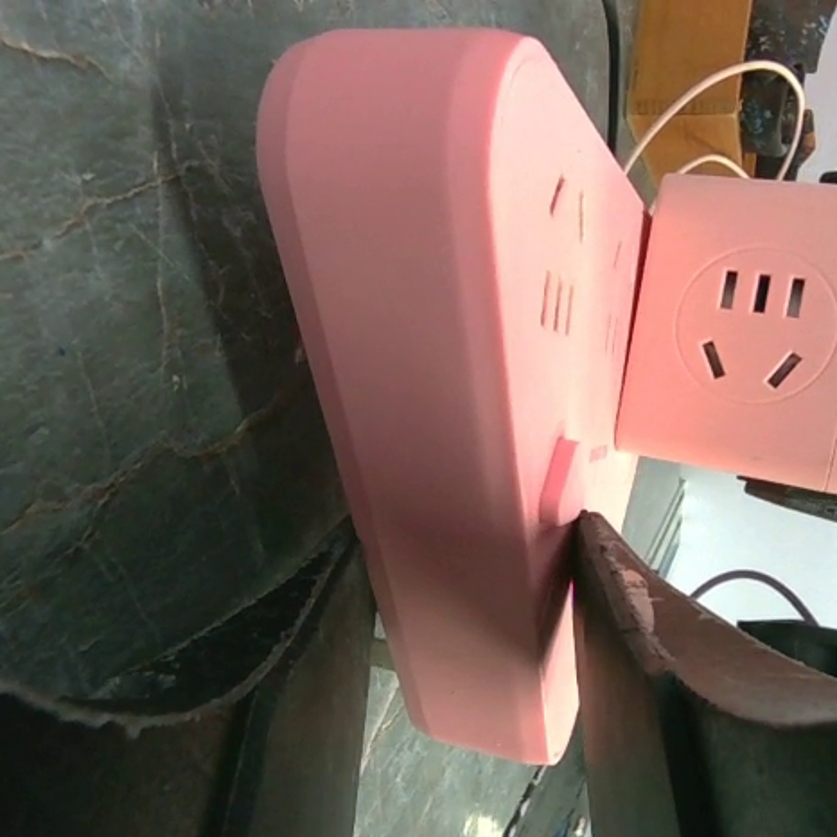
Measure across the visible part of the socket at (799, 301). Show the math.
Physical span ~ 5.8 cm
Edge pixels: (769, 479), (819, 186)
Apparent span = sqrt((819 - 769)**2 + (479 - 186)**2) = 297 px
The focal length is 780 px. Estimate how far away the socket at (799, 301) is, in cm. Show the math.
Depth = focal length * physical span / apparent span = 780 * 5.8 / 297 = 15.2 cm
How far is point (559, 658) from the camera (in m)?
0.141
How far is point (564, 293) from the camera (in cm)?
11.1
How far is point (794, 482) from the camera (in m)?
0.154
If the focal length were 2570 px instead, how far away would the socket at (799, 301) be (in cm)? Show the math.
Depth = focal length * physical span / apparent span = 2570 * 5.8 / 297 = 50.2 cm
